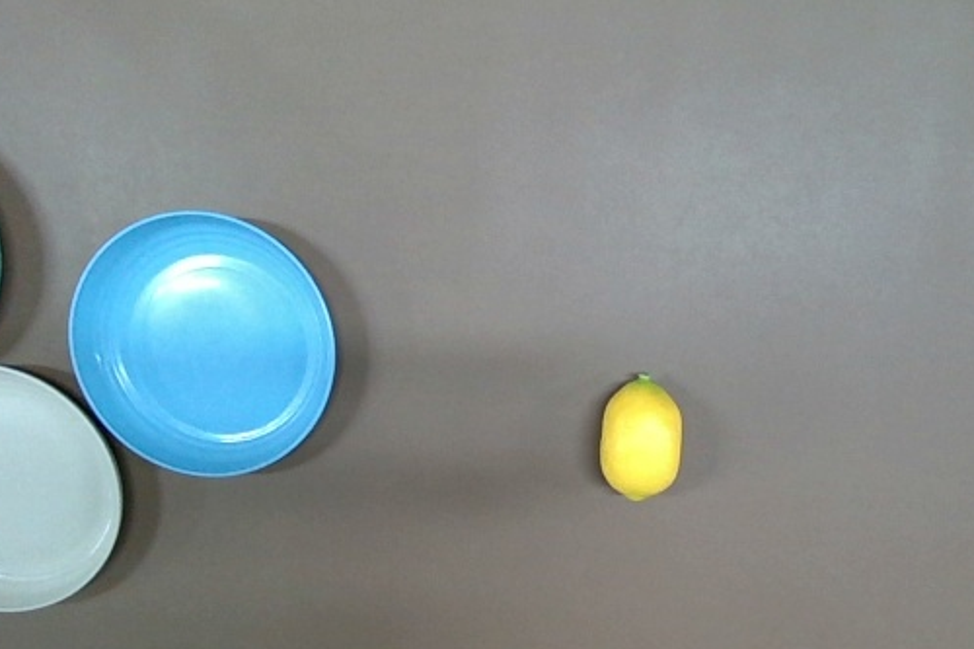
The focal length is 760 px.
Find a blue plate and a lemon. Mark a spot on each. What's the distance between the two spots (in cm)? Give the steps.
Blue plate: pixel (205, 343), depth ≈ 57.5 cm
Lemon: pixel (639, 435), depth ≈ 52.3 cm
Gap in the image plane ≈ 33.7 cm
Depth gap = 57.5 − 52.3 = 5.2 cm
Distance = √(gap in the image plane² + depth gap²) = √(33.7² + 5.2²) = 34.1 cm
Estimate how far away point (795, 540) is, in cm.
60.0
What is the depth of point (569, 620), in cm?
61.6
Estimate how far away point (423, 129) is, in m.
0.549
